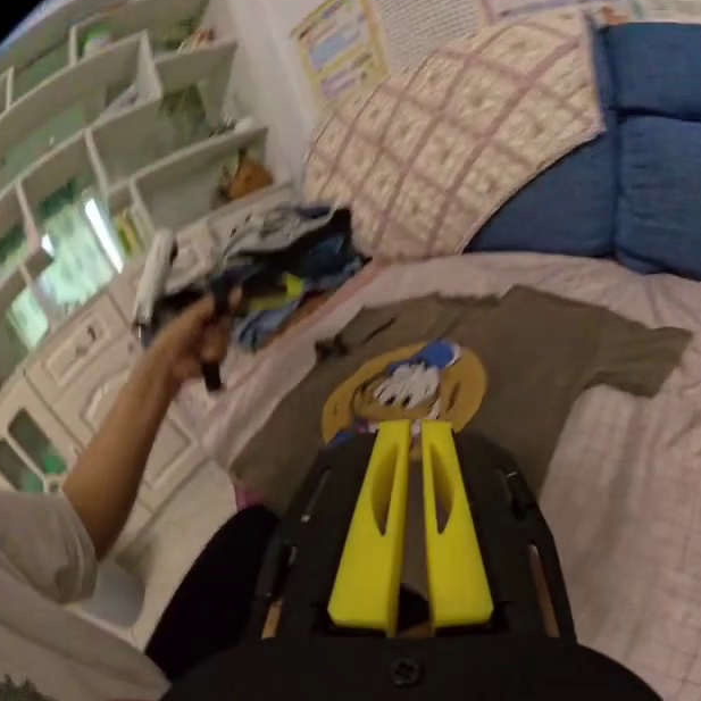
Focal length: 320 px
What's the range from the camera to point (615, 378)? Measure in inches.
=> 10.1 inches
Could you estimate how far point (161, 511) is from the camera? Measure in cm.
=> 126.3 centimetres
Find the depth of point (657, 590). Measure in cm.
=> 10.0 centimetres
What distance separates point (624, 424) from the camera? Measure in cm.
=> 21.7 centimetres
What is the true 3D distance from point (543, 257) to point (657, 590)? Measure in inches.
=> 23.8 inches
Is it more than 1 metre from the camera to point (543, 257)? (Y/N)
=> N
